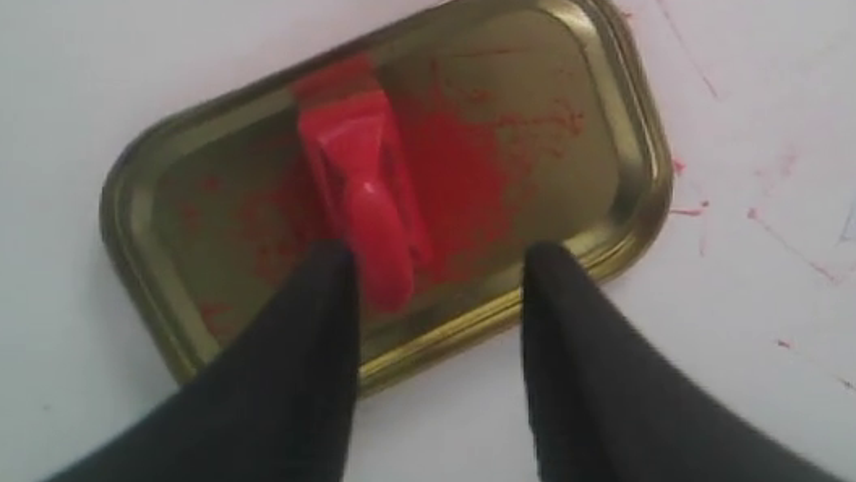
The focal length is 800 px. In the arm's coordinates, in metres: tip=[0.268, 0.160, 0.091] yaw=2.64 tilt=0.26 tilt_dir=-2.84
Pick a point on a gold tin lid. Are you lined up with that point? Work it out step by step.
Gold tin lid: pixel (514, 83)
Spot straight below the gripper: (398, 259)
Error right in the image: about 0.039 m
Error up in the image: about 0.028 m
Image right, in the arm's axes = (cos(yaw), sin(yaw)) = (cos(2.64), sin(2.64)) = (-0.877, 0.481)
Image up, in the arm's axes = (-sin(yaw), cos(yaw)) = (-0.481, -0.877)
Move = error right * image right + error up * image up = 0.039 * (-0.877, 0.481) + 0.028 * (-0.481, -0.877) = (-0.048, -0.006) m
Target = tip + move = (0.268, 0.160) + (-0.048, -0.006) = (0.220, 0.154) m
Length of the move = sqrt((-0.048)^2 + (-0.006)^2) = 0.048 m
Lined up (within 0.02 m)? 0.048 >= 0.02, so no
